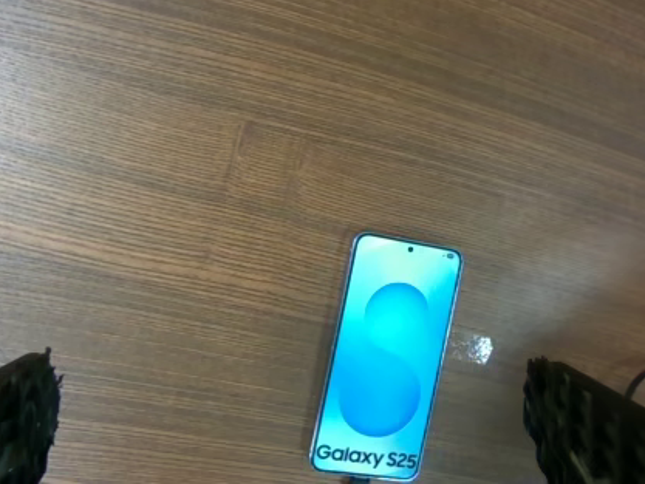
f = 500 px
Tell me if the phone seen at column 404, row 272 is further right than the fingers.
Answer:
Yep.
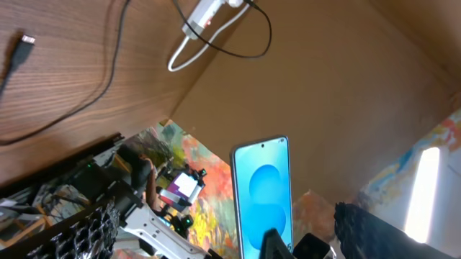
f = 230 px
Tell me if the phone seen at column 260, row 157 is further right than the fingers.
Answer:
Yep.
